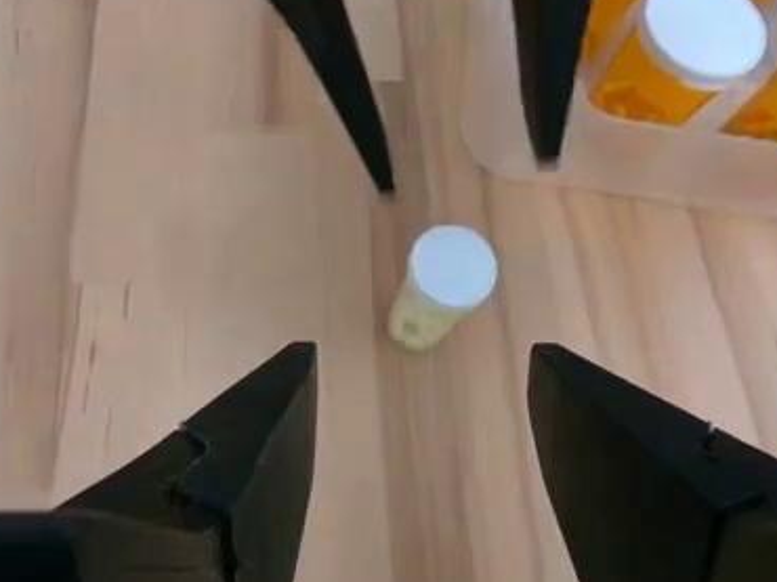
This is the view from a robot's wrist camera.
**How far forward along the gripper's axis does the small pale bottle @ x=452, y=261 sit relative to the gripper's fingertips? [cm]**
8.5 cm

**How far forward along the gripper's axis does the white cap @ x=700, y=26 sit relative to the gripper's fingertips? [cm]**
15.1 cm

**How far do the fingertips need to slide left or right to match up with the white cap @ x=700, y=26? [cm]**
Right by 10.5 cm

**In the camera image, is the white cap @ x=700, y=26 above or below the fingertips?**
Above

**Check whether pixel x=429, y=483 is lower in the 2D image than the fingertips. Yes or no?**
Yes

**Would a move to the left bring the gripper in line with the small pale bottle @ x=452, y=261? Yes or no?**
No

